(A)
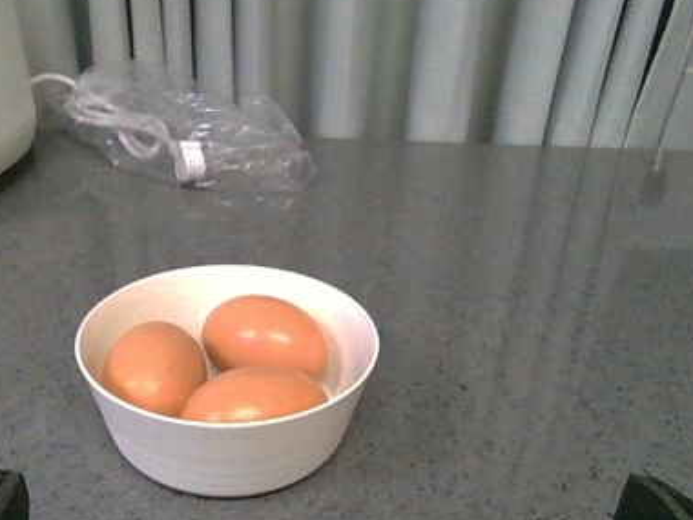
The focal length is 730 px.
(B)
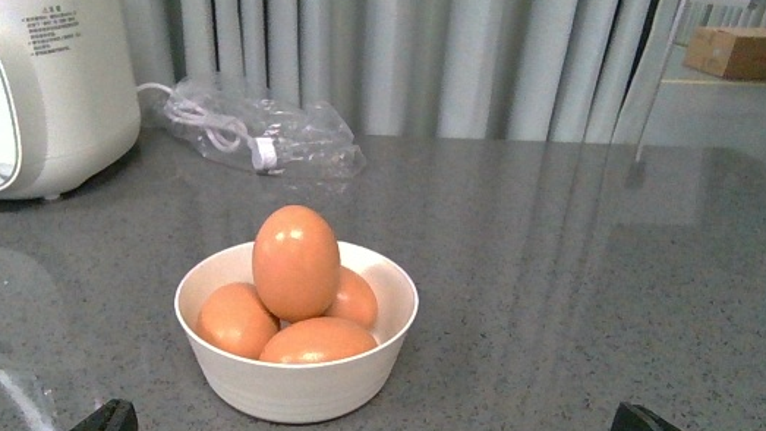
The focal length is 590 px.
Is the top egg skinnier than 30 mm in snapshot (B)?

No.

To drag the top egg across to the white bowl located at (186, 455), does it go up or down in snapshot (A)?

Down.

